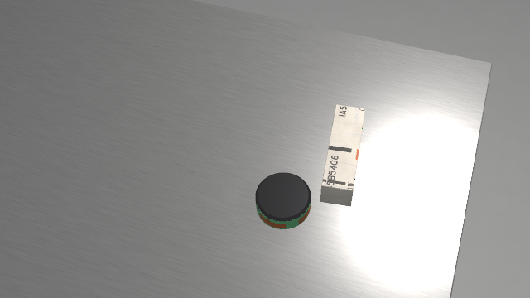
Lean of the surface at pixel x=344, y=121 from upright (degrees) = 90
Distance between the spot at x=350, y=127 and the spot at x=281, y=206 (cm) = 17.4
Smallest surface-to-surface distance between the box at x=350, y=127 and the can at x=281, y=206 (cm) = 1.5
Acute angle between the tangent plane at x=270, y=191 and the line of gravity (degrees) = 90
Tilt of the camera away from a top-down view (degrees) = 34
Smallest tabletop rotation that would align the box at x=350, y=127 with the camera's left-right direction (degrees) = 78
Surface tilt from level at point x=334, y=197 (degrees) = 90
